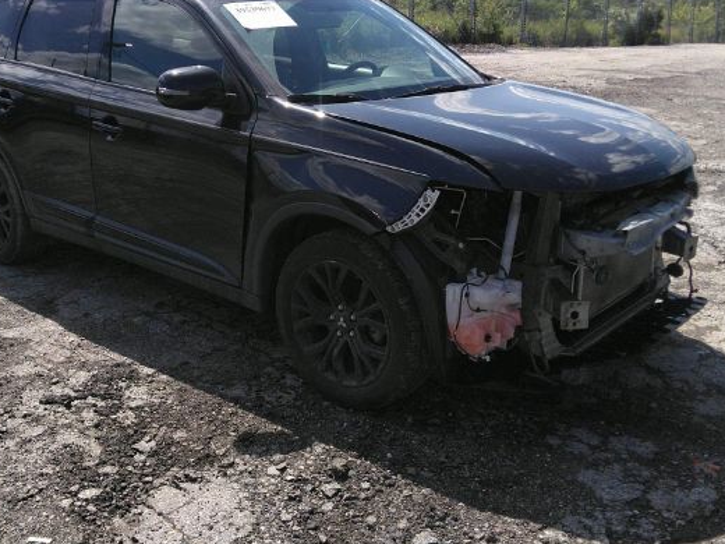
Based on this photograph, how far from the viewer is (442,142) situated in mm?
3310

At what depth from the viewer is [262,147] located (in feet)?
12.1

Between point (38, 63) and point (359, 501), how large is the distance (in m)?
3.19

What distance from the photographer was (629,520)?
122 inches

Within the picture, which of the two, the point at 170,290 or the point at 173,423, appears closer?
the point at 173,423

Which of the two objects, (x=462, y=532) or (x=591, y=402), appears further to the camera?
(x=591, y=402)

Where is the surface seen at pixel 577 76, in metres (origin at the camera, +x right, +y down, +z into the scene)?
(3.93, -3.60, 16.05)

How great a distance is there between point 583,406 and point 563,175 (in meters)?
1.12

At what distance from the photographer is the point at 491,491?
10.6ft

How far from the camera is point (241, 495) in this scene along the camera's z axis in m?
3.13

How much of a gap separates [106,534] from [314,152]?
1.65 meters

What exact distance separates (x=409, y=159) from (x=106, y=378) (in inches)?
69.6

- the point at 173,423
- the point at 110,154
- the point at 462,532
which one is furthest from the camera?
the point at 110,154

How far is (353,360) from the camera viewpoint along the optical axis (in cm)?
367

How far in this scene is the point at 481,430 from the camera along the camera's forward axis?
363 centimetres

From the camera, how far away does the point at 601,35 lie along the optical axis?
30.8 metres

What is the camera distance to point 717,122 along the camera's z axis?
35.6 feet

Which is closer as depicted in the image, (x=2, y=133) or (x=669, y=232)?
(x=669, y=232)

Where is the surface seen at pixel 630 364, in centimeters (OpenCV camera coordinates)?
(125, 43, 421)

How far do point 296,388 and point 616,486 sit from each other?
1.39 metres

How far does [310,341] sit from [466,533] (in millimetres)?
1127

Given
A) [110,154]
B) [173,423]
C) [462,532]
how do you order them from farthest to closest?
[110,154] → [173,423] → [462,532]

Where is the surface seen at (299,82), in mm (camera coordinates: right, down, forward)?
(-287, -857, 3857)
